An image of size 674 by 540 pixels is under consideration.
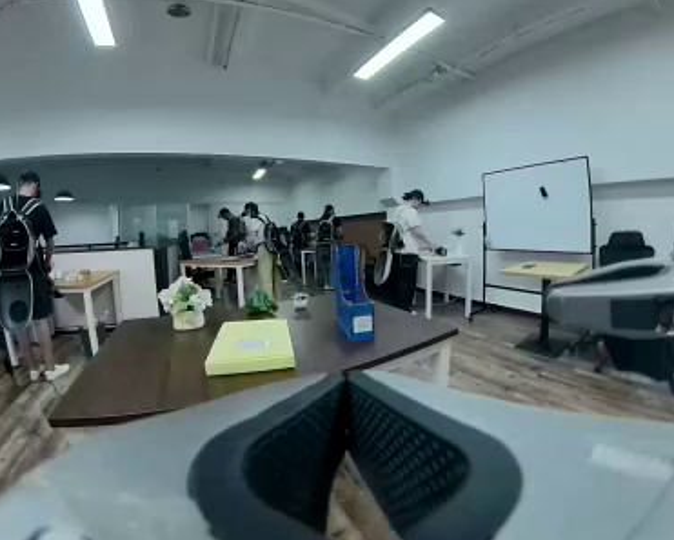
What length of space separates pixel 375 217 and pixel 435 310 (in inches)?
83.25

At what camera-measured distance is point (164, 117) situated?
2.67 metres

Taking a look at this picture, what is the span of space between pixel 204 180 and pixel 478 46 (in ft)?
17.70

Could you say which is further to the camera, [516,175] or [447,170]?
[447,170]

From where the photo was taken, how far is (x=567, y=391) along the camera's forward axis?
1455 mm

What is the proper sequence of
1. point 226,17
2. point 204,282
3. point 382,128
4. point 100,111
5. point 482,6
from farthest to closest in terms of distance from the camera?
point 204,282
point 382,128
point 100,111
point 226,17
point 482,6

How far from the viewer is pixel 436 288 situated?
13.018 ft

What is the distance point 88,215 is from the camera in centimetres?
444.0

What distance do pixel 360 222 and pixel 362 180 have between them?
0.82 metres

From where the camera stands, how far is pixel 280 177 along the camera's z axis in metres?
5.95

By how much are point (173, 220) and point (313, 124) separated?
11.951 ft

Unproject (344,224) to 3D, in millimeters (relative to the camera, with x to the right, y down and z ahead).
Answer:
(157, -963, 5769)

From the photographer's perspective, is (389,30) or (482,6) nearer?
(482,6)

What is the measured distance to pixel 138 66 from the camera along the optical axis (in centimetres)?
237.4

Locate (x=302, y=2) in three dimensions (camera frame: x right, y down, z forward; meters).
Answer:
(-0.348, -2.583, 1.930)

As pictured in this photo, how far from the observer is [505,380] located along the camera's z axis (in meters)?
1.76

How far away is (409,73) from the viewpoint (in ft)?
9.99

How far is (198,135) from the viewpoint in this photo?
9.491 feet

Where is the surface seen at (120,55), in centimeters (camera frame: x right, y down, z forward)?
(-269.2, -254.0, 222.5)

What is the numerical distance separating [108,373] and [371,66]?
3.07 metres

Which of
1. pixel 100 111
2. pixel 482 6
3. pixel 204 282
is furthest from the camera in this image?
pixel 204 282

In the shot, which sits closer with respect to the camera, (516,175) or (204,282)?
(516,175)

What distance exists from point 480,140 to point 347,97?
6.888 feet
